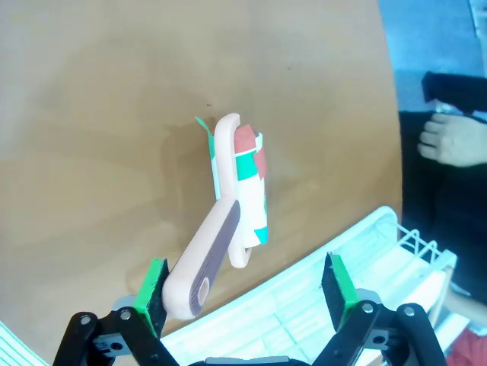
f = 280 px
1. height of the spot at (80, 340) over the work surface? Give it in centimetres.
Relative to the work surface, the height of the spot at (80, 340) is 17cm.
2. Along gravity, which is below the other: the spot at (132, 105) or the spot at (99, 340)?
The one that's lower is the spot at (132, 105).
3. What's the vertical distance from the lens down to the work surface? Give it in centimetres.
The lens's height over the work surface is 24cm.
